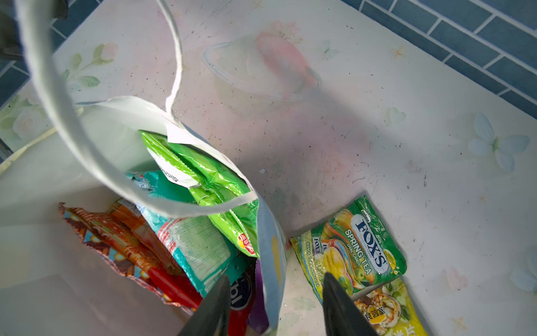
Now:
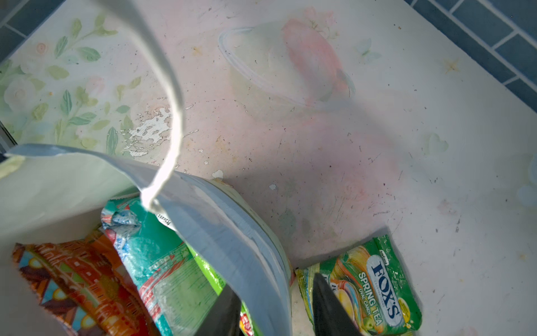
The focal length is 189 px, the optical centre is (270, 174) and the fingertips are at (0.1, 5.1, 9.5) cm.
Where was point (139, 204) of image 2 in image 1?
[150, 174]
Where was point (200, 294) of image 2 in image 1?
[207, 241]
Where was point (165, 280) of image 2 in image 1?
[177, 224]
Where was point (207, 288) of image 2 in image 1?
[212, 238]
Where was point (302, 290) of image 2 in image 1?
[298, 255]
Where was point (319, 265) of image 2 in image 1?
[310, 231]
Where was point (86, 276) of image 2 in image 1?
[113, 229]
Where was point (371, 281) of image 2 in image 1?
[356, 236]
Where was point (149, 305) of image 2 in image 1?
[166, 242]
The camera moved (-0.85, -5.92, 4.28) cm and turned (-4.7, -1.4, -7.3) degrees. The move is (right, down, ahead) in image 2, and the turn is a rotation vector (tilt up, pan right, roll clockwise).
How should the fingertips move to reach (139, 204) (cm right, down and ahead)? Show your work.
In image 1: (150, 174)
Lens distortion: small
With the camera's turn undone = (150, 174) rotated by (4.7, 1.4, 7.3) degrees = (158, 144)
Parallax in y = 144 - 204 = -60 px
Pixels from centre = 144 - 174 = -30 px
Depth = (focal length * move down - pixels from centre * move ahead) / parallax = (189 * (-5.92) - (-30) * 4.28) / (-60) = (-1118.88 - (-128.4)) / (-60) = -990.48 / (-60) = 16.5 cm
Right of the camera = (x - centre x) * depth / focal length = (139 - 270) * 16.5 / 189 = -11.4 cm
Down from the camera = (y - centre y) * depth / focal length = (204 - 174) * 16.5 / 189 = 2.6 cm
From the fingertips = (right, down, depth) - fingertips = (-11.4, 2.6, 16.5) - (0.1, 5.1, 9.5) = (-11.5, -2.5, 7.0) cm
Between the fingers? no
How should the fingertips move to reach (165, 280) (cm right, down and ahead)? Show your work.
In image 1: (177, 224)
Lens distortion: small
With the camera's turn undone = (177, 224) rotated by (4.7, 1.4, 7.3) degrees = (180, 196)
Parallax in y = 196 - 280 = -84 px
Pixels from centre = 196 - 174 = 22 px
Depth = (focal length * move down - pixels from centre * move ahead) / parallax = (189 * (-5.92) - 22 * 4.28) / (-84) = (-1118.88 - 94.16) / (-84) = -1213.04 / (-84) = 14.4 cm
Right of the camera: about -8.0 cm
Down from the camera: about 7.5 cm
From the fingertips = (right, down, depth) - fingertips = (-8.0, 7.5, 14.4) - (0.1, 5.1, 9.5) = (-8.1, 2.4, 4.9) cm
Between the fingers? no
